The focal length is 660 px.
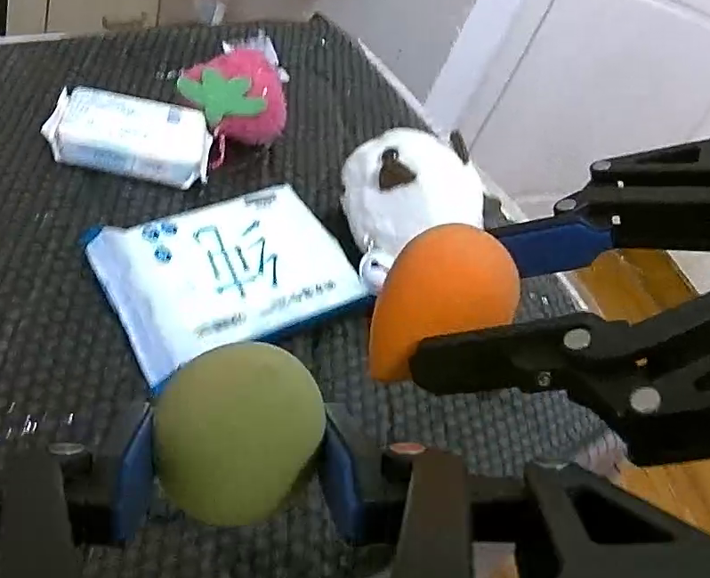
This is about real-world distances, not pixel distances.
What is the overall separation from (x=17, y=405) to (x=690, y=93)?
1.458 meters

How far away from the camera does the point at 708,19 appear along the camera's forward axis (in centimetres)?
110.0

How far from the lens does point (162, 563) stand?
22.0cm

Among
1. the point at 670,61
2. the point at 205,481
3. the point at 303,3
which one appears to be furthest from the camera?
the point at 670,61

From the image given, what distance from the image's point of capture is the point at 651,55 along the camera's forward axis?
1.097 metres

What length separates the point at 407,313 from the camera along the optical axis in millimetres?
194

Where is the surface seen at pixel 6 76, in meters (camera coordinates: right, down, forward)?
(-0.208, -0.131, 0.348)

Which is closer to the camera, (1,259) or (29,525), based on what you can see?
(29,525)

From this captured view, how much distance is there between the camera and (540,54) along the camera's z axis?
946 mm

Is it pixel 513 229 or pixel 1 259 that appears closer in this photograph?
pixel 513 229

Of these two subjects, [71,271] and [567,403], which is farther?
[567,403]

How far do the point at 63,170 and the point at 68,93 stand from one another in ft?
0.227

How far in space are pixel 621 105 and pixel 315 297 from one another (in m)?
1.086

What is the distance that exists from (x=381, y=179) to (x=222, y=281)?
95mm

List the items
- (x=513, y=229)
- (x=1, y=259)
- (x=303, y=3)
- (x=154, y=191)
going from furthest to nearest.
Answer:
(x=303, y=3) > (x=154, y=191) > (x=1, y=259) > (x=513, y=229)

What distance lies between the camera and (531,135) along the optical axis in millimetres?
1114

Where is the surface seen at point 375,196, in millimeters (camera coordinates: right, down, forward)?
(11, -46, 331)

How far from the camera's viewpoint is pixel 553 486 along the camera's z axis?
0.302ft

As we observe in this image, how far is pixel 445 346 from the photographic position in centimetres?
18.2

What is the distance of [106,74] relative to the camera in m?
0.380

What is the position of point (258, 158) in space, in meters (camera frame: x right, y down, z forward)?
(-0.056, -0.076, 0.382)

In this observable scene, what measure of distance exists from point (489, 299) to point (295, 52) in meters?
0.341

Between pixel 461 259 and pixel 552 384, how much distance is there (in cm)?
4.6
